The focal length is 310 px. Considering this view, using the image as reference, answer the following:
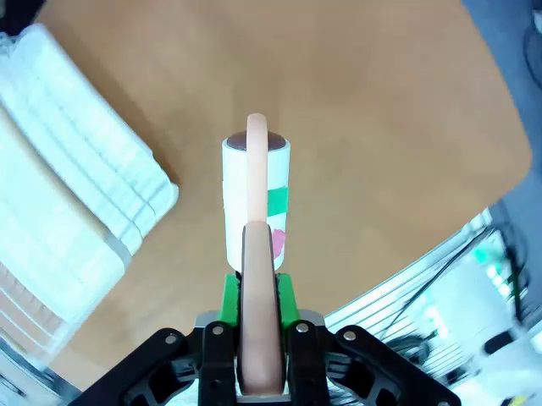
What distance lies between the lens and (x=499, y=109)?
0.28m

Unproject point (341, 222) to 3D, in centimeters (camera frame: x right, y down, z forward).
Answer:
(8.7, 1.7, 37.4)

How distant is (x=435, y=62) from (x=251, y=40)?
0.20m

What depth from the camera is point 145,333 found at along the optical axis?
0.52 metres

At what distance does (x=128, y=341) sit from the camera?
0.55 m

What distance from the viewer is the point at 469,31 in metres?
0.25

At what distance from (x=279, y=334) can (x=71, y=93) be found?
0.34 metres

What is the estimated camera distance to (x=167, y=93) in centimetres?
30.7

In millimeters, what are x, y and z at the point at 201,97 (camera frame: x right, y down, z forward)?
(-74, -118, 308)

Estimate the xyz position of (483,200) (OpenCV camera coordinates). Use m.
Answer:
(0.285, -0.011, 0.345)

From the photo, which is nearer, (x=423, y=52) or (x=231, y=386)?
(x=231, y=386)

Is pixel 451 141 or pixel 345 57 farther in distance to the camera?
pixel 451 141

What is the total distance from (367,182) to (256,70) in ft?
0.58

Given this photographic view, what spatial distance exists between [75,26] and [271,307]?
375mm

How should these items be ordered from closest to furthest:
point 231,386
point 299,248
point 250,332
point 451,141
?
point 231,386 < point 250,332 < point 451,141 < point 299,248

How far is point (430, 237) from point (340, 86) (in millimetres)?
235

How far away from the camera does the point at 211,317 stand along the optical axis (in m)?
0.12

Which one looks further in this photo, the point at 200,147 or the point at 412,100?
the point at 200,147

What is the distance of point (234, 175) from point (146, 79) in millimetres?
210

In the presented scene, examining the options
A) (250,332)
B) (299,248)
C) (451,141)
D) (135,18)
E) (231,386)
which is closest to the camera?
(231,386)

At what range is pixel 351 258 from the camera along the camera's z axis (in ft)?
1.31

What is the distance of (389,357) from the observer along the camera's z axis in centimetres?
9.2

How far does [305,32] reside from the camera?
0.27m
